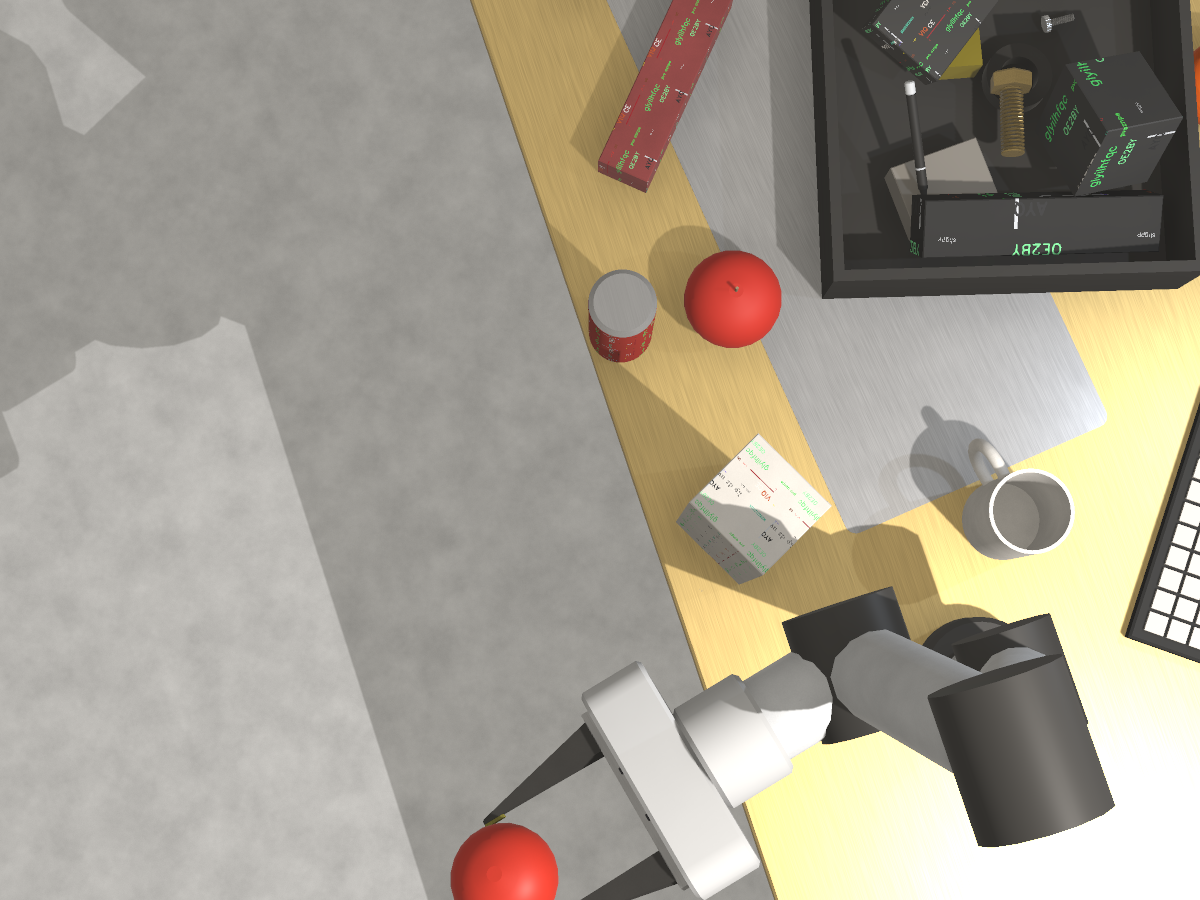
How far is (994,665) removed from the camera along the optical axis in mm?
1192

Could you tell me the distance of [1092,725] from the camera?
147.3 cm

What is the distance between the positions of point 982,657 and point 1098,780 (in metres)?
0.35

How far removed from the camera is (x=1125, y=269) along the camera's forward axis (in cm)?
143.6

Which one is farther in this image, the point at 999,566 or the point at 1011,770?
the point at 999,566

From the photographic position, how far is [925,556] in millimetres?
1487

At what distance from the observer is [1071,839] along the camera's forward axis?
146.3cm

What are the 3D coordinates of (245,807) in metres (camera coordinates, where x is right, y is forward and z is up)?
(-0.467, 2.363, -0.471)

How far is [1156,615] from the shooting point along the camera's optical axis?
4.807 ft

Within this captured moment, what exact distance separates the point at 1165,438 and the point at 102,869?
4.991 feet

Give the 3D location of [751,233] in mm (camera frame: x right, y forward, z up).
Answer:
(128, 1515, 183)

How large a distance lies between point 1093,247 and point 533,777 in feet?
2.16

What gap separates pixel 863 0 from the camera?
153.3 centimetres

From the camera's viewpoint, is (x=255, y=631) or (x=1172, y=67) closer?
(x=1172, y=67)

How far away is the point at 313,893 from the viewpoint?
235.1cm

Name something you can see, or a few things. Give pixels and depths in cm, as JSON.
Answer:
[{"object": "bolt", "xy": [1011, 107], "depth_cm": 147.8}, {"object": "box", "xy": [1107, 123], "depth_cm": 139.6}]

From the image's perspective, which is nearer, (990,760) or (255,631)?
(990,760)

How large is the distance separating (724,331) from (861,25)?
0.31 m
